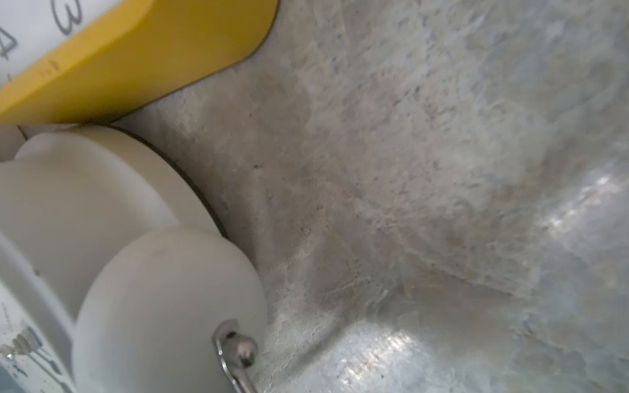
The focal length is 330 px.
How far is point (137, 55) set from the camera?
7.2 centimetres

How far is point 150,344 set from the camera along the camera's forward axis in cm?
6.2

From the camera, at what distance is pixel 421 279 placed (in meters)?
0.10

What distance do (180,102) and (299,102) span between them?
0.04 m

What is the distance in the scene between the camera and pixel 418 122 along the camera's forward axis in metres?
0.09

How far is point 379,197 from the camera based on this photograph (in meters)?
0.10

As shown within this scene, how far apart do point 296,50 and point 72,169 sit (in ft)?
0.24

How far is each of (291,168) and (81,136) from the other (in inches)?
2.57

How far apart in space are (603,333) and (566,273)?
1.8 centimetres

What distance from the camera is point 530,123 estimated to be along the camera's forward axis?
0.08 metres

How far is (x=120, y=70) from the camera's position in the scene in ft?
0.25

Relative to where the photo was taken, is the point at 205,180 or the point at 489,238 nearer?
the point at 489,238

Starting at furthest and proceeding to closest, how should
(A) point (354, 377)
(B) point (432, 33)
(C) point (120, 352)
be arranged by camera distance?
1. (A) point (354, 377)
2. (B) point (432, 33)
3. (C) point (120, 352)

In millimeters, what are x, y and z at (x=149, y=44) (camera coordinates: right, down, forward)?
(-35, -30, 70)

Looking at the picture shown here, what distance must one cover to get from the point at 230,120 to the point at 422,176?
0.199ft

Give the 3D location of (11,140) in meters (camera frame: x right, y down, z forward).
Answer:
(-0.129, -0.022, 0.133)

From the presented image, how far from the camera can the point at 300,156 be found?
0.10m

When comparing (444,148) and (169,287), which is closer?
(169,287)

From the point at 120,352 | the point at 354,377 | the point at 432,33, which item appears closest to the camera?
the point at 120,352

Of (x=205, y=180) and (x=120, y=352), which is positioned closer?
(x=120, y=352)

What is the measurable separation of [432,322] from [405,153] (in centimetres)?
4.9

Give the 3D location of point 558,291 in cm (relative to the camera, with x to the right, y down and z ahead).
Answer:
(6.3, 2.3, 8.7)

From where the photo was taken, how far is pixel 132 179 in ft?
0.30
